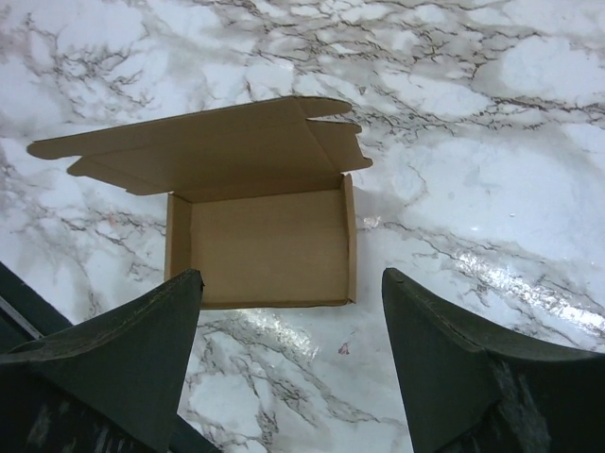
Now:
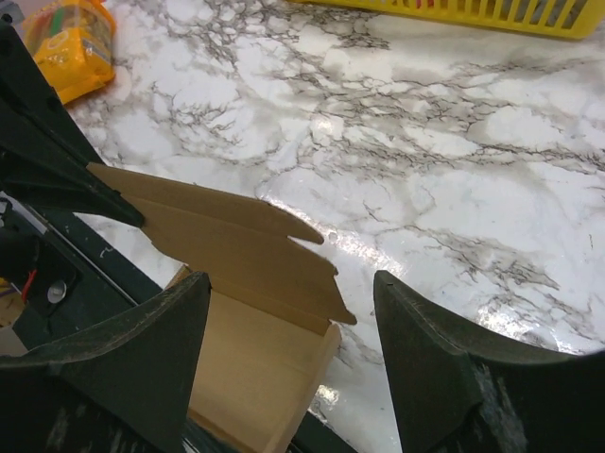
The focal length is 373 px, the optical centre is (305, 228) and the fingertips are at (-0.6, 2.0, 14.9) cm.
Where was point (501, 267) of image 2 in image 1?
[523, 284]
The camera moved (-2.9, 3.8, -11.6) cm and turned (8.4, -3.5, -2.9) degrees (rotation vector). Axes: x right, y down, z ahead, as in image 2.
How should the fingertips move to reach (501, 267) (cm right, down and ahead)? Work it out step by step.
Same point in image 1: (523, 284)
Lens distortion: small
With the camera's turn undone = (523, 284) rotated by (-8.4, 3.5, 2.9) degrees = (559, 358)
Disparity in y = 358 - 267 = 91 px
Pixels from centre = 358 - 228 = 130 px
Depth = (focal length * move down - pixels from centre * move ahead) / disparity = (373 * 3.8 - 130 * (-11.6)) / 91 = (1417.4 - (-1508)) / 91 = 2925.4 / 91 = 32.1 cm
Right of the camera ~ 17.1 cm
Down from the camera ~ 3.4 cm
From the fingertips = (right, down, depth) - fingertips = (17.1, 3.4, 32.1) - (-0.6, 2.0, 14.9) = (17.7, 1.4, 17.2) cm
Between the fingers? no
